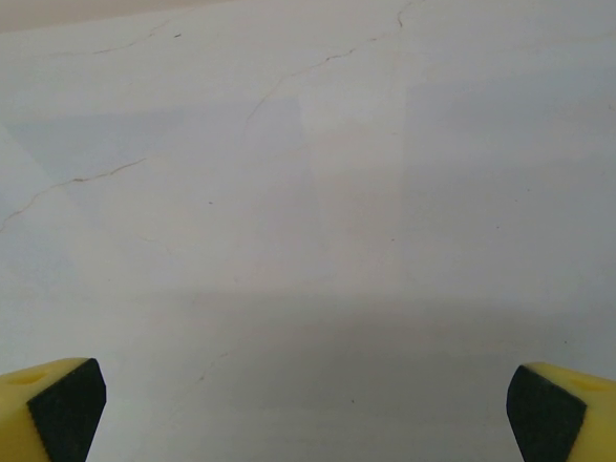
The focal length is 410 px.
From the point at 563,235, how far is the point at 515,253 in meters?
0.023

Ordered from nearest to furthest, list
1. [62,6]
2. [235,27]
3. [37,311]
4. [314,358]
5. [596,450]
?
[596,450], [314,358], [37,311], [235,27], [62,6]

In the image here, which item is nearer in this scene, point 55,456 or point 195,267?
point 55,456

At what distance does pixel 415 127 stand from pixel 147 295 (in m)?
0.168

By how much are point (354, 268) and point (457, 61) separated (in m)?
0.169

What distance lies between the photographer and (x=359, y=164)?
8.80 inches

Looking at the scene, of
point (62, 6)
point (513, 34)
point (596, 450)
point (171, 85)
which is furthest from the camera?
point (62, 6)

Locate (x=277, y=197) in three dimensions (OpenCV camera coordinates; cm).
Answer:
(-1.6, -1.7, 21.7)

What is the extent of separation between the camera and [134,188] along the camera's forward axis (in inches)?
9.42

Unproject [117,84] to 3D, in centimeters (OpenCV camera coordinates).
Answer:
(-14.9, -11.4, 31.6)

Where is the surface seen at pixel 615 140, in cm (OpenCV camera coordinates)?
(15.3, -4.5, 20.7)

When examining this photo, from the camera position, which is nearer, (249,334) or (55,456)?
(55,456)

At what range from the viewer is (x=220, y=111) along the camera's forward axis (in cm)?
27.3

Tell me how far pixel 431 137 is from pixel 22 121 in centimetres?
29.6

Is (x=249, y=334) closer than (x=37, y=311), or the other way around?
(x=249, y=334)

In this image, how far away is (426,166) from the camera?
0.706 ft

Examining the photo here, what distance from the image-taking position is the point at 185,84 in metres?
0.301

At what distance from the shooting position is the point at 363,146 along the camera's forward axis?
23.2cm

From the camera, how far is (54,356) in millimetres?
179

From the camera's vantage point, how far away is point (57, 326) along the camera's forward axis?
7.42 inches

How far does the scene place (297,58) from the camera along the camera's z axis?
0.299 meters

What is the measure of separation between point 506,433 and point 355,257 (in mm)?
87

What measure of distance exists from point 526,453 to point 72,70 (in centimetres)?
39.9
